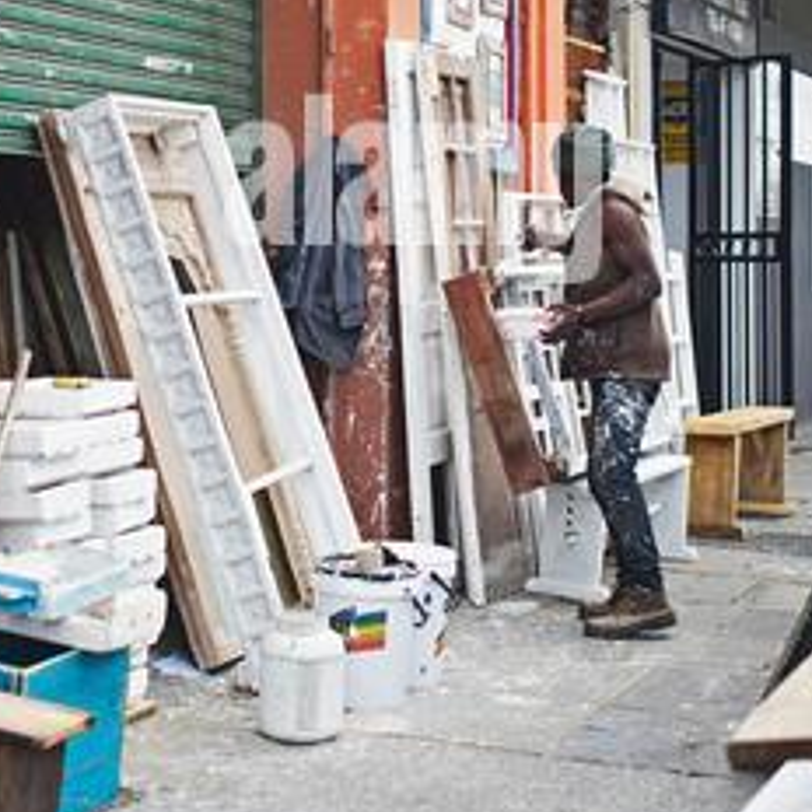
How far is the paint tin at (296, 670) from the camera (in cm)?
563.7
